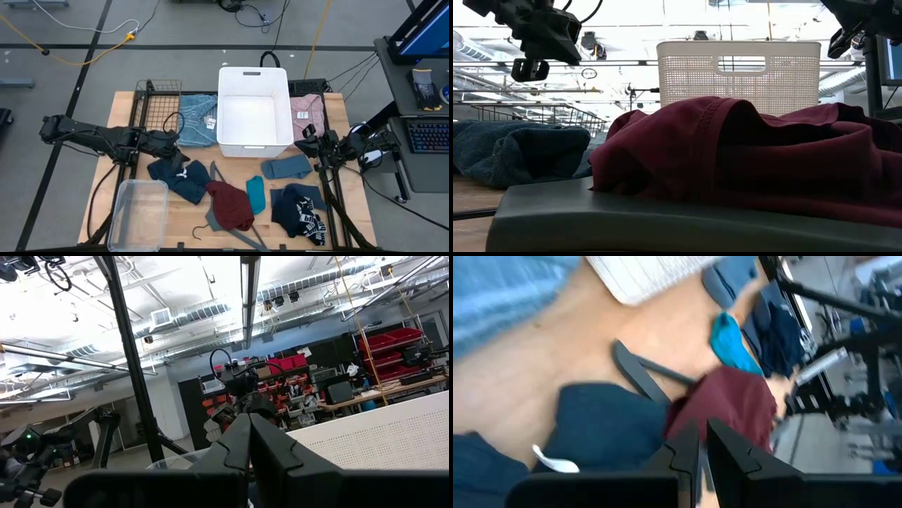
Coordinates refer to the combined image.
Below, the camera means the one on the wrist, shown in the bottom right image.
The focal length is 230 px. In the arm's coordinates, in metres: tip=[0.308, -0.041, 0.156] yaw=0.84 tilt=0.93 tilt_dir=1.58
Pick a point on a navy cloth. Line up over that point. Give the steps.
Navy cloth: pixel (608, 424)
Where the gripper would land: (584, 429)
Error right in the picture ≈ 0.024 m
Error up in the picture ≈ 0.005 m
Picture right, in the arm's axes = (cos(yaw), sin(yaw)) = (cos(0.84), sin(0.84)) = (0.667, 0.745)
Picture up, in the arm's axes = (-sin(yaw), cos(yaw)) = (-0.745, 0.667)
Move = error right × picture right + error up × picture up = 0.024 × (0.667, 0.745) + 0.005 × (-0.745, 0.667) = (0.012, 0.021) m
Goal = tip + move = (0.308, -0.041) + (0.012, 0.021) = (0.320, -0.020) m
Distance to move = √(0.012² + 0.021²) = 0.024 m
Lined up to begin with (within 0.02 m)? 0.024 ≥ 0.02, so no
